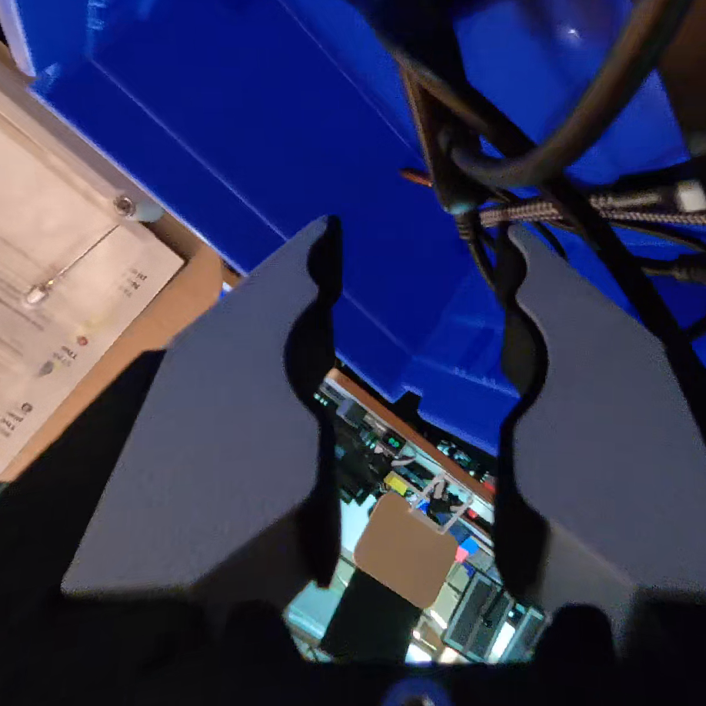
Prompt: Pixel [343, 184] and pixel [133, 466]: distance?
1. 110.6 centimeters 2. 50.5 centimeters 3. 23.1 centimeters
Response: 3

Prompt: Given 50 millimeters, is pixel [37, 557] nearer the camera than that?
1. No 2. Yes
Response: 1

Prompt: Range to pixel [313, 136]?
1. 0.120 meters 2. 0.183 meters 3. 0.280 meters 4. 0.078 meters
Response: 3

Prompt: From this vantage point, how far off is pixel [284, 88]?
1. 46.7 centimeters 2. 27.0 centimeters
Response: 2

